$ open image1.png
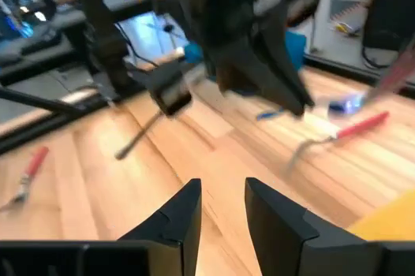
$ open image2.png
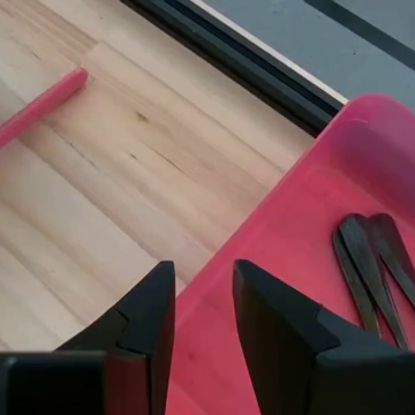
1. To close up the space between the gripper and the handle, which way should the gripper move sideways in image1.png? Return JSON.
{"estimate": "right"}
